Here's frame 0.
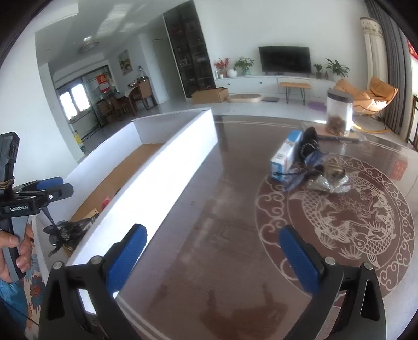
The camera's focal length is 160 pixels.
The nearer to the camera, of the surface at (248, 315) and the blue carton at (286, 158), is the surface at (248, 315).
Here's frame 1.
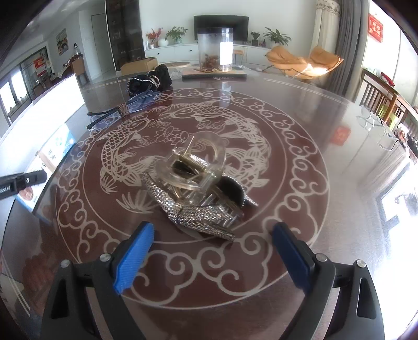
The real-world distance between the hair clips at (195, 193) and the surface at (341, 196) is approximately 15.6 cm.
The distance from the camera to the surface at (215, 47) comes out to 27.9 cm.
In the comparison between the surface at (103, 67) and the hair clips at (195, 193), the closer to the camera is the hair clips at (195, 193).
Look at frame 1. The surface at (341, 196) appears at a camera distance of 13.4 cm.
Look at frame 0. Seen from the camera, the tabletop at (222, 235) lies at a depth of 23.1 cm.
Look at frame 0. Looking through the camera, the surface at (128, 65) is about 351.0 cm away.
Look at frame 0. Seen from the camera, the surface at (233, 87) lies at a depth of 266.4 cm.
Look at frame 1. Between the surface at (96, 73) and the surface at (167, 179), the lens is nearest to the surface at (167, 179).
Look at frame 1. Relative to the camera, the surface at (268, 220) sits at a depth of 12.3 cm.
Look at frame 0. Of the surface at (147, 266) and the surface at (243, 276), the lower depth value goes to the surface at (243, 276).
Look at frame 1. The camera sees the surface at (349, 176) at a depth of 15.1 cm.
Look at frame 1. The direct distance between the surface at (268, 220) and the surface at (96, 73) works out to 498.9 cm.
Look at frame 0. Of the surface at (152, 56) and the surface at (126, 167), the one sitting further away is the surface at (152, 56).
